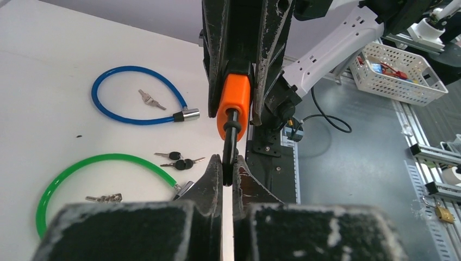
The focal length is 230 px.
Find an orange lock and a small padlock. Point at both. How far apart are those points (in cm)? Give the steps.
Orange lock: pixel (236, 89), depth ~ 14.7 cm
Small padlock: pixel (442, 212), depth ~ 57.0 cm
Difference across the image ~ 56.3 cm
Depth difference = 57.0 - 14.7 = 42.3 cm
Distance = sqrt(difference across the image**2 + depth difference**2) = sqrt(56.3**2 + 42.3**2) = 70.4 cm
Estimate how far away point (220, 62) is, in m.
0.161
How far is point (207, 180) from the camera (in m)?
0.100
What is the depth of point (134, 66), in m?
0.612
